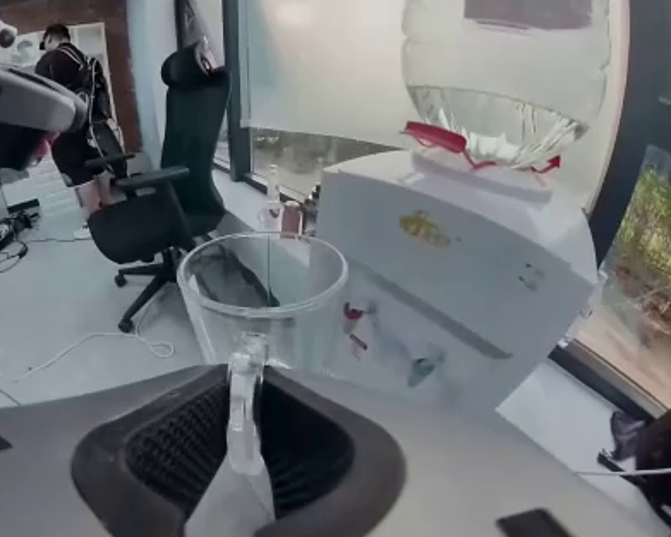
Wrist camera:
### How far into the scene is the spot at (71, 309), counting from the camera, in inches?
Maybe 34.6 inches.

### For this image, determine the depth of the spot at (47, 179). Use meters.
Maybe 1.355 meters.

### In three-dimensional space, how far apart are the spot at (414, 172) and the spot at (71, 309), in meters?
1.570 meters or so.

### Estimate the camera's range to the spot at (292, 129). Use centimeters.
Approximately 119.8 centimeters.

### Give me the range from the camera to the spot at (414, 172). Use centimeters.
The spot at (414, 172) sits about 29.3 centimeters away.

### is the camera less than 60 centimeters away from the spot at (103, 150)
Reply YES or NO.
NO

